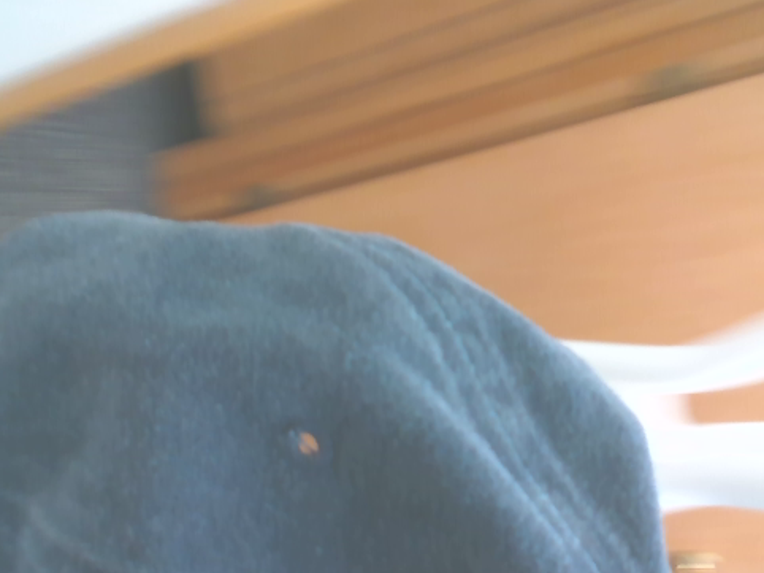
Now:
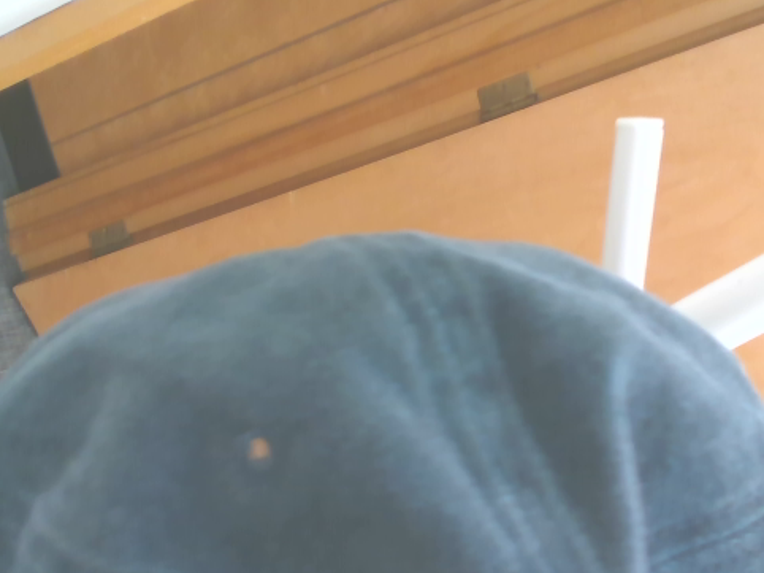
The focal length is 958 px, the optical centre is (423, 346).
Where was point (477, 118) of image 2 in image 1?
[629, 102]
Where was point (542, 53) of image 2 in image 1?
[701, 43]
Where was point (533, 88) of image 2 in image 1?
[687, 77]
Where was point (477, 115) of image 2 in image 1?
[630, 99]
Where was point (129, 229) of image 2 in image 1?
[270, 190]
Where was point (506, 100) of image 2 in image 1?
[658, 88]
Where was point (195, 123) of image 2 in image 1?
[345, 91]
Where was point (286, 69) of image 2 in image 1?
[439, 44]
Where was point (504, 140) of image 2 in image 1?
[653, 127]
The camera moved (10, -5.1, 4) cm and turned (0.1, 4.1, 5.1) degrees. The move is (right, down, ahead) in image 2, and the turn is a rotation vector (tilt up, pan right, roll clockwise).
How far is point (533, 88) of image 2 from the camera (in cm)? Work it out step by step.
In image 1: (687, 77)
Lens distortion: small
Without the rotation = (687, 77) rotated by (-0.1, -4.1, -5.1) degrees = (590, 64)
Parallax in x = 590 - 533 = 57 px
Pixels from centre = 590 - 423 = 167 px
Depth = (focal length * move right - pixels from centre * move ahead) / parallax = (958 * 10 - 167 * 4) / 57 = (9580 - 668) / 57 = 8912 / 57 = 156.4 cm
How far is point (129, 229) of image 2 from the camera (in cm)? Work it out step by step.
In image 1: (270, 190)
Lens distortion: small
Without the rotation = (270, 190) rotated by (-0.1, -4.1, -5.1) degrees = (185, 207)
Parallax in x = 185 - 129 = 56 px
Pixels from centre = 185 - 423 = -238 px
Depth = (focal length * move right - pixels from centre * move ahead) / parallax = (958 * 10 - (-238) * 4) / 56 = (9580 - (-952)) / 56 = 10532 / 56 = 188.1 cm
